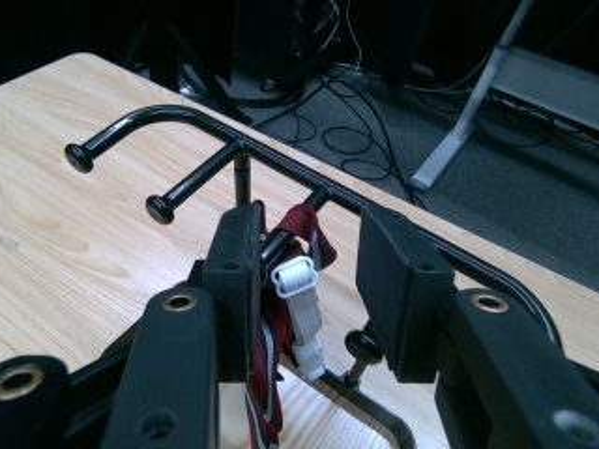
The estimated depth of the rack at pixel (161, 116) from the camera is 19 centimeters.
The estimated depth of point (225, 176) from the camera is 44 centimeters.
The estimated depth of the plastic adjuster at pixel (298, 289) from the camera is 14 centimeters.
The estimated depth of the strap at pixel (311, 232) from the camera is 15 centimeters.
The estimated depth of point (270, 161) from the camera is 18 centimeters.
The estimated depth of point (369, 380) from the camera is 31 centimeters.
